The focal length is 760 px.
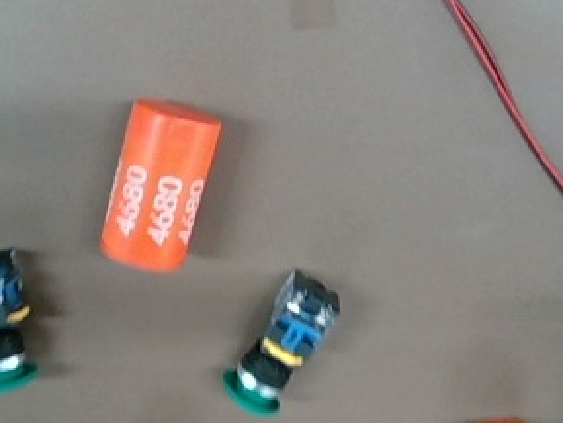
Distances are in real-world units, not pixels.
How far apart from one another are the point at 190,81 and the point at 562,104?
0.653 ft

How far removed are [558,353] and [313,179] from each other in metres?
0.18

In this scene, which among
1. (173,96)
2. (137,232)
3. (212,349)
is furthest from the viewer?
(212,349)

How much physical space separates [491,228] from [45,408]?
0.950ft

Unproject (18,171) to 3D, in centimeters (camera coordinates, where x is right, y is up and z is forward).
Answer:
(-14.8, 2.2, 42.9)

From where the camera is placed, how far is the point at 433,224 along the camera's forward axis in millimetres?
428

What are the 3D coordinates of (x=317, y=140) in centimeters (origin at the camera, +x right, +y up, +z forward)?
(2.0, 3.8, 42.0)

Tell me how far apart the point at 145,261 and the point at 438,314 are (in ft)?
0.56

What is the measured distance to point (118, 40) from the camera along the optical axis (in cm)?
41.2

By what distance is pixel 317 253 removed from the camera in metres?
0.43

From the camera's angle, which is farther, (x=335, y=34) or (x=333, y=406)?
(x=333, y=406)

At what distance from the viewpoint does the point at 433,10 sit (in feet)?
1.32

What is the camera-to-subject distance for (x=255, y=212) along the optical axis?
16.95 inches

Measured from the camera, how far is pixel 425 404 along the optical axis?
0.45 meters

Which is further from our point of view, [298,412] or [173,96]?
[298,412]

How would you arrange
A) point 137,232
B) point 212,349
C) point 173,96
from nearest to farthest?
1. point 137,232
2. point 173,96
3. point 212,349

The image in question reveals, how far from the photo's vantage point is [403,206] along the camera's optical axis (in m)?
0.43

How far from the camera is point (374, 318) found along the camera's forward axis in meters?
0.44

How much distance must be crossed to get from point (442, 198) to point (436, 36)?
0.09 meters

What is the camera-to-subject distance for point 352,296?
1.442ft

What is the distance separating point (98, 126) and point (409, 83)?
0.17m

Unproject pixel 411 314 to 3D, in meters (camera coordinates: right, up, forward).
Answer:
(0.076, -0.061, 0.440)
